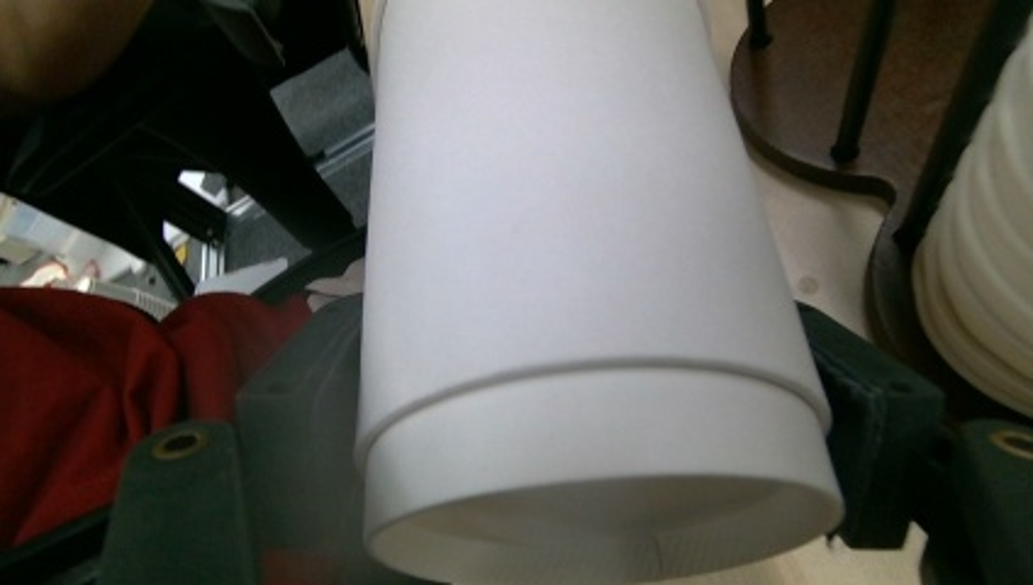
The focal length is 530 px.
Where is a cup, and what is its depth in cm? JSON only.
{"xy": [573, 244], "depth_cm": 5.8}
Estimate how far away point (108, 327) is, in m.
0.331
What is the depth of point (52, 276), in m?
1.731
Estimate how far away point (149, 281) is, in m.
1.507
